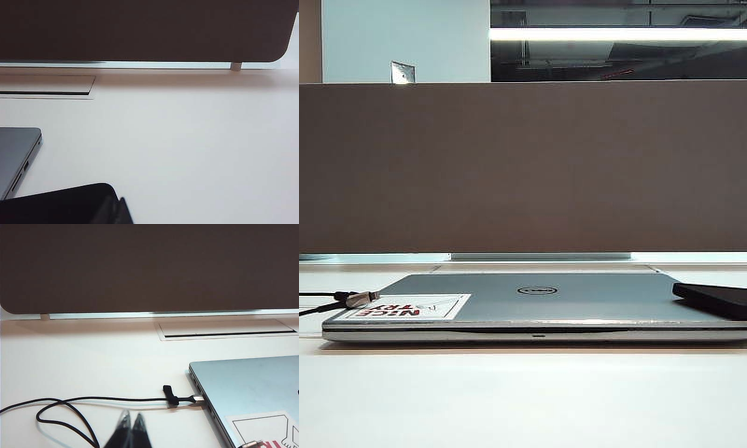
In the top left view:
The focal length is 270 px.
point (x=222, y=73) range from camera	61.7 centimetres
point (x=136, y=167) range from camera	34.3 centimetres
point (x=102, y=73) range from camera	60.5 centimetres
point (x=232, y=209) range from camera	29.2 centimetres
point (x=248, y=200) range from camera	30.2 centimetres
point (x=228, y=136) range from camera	40.6 centimetres
